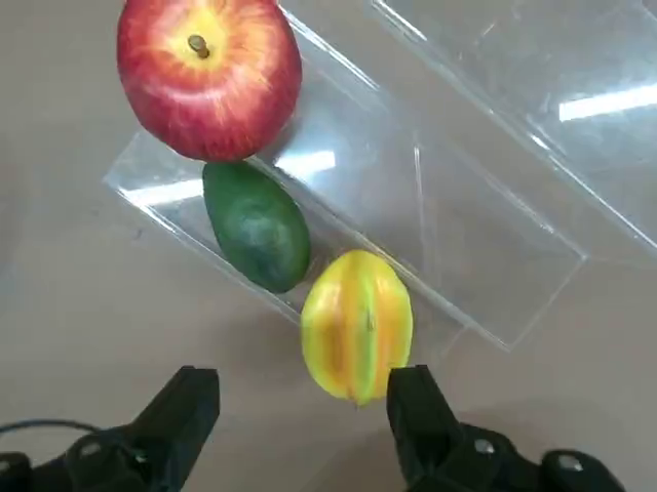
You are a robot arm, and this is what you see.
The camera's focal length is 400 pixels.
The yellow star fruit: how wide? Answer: 73 millimeters
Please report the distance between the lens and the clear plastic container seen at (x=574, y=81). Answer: 320 millimeters
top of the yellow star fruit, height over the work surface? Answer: 92 millimeters
